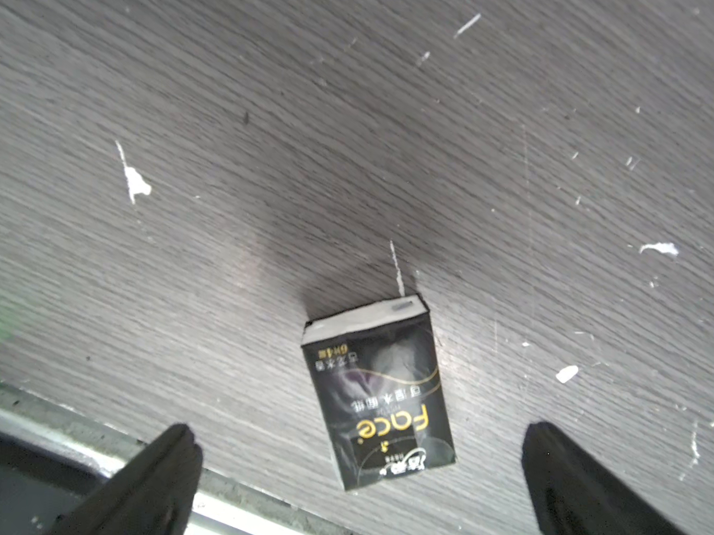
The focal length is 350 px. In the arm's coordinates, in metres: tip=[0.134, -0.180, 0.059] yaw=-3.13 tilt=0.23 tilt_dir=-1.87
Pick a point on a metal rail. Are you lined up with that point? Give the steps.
Metal rail: pixel (23, 400)
Going straight down, the gripper lands at: (347, 382)
Error right in the image ≈ -0.133 m
Error up in the image ≈ -0.020 m
Image right, in the arm's axes = (cos(yaw), sin(yaw)) = (cos(-3.13), sin(-3.13)) = (-1.000, -0.012)
Image up, in the arm's axes = (-sin(yaw), cos(yaw)) = (0.012, -1.000)
Move = error right × image right + error up × image up = -0.133 × (-1.000, -0.012) + (-0.020) × (0.012, -1.000) = (0.133, 0.022) m
Target = tip + move = (0.134, -0.180) + (0.133, 0.022) = (0.267, -0.158) m
Distance to move = √(0.133² + 0.022²) = 0.135 m
Lined up (within 0.02 m)? 0.135 ≥ 0.02, so no
